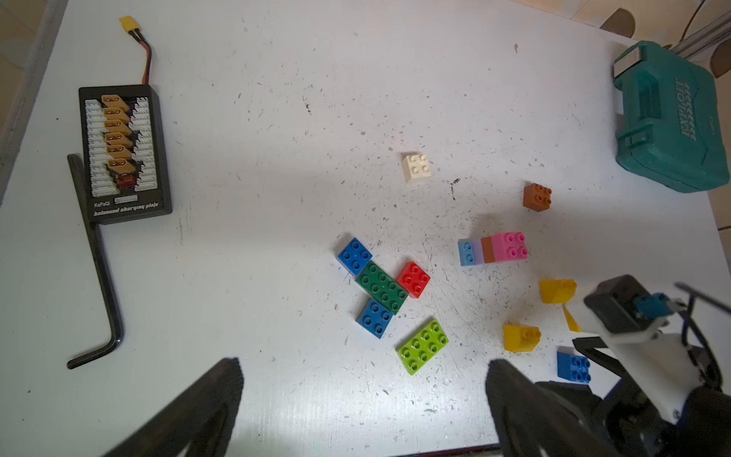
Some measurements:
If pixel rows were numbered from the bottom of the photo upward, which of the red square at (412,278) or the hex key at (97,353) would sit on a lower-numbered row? the hex key
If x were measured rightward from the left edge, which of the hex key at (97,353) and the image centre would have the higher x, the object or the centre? the centre
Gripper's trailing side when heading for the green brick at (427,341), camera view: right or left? left
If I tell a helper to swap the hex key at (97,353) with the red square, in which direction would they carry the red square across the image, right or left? left
